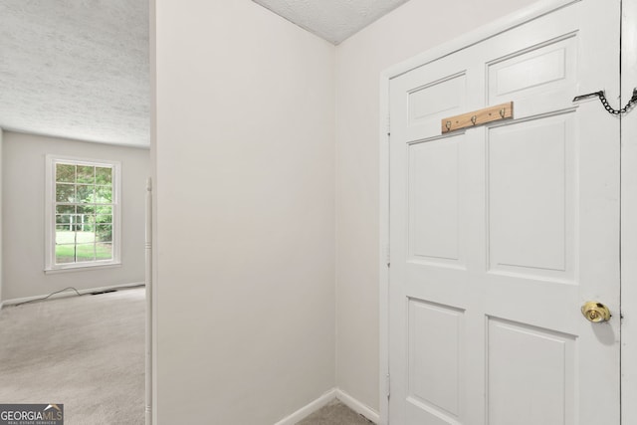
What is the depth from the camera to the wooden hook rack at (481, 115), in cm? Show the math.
Edge pixels: (441, 126), (513, 109)
Physical size across the line of sight ≈ 35.1 cm
Size in the image = √((513 − 441)² + (126 − 109)²) = 74 px
Focal length ≈ 300 px
Depth = focal length × physical size / size in the image = 300 × 35.1 / 74 = 142.3 cm
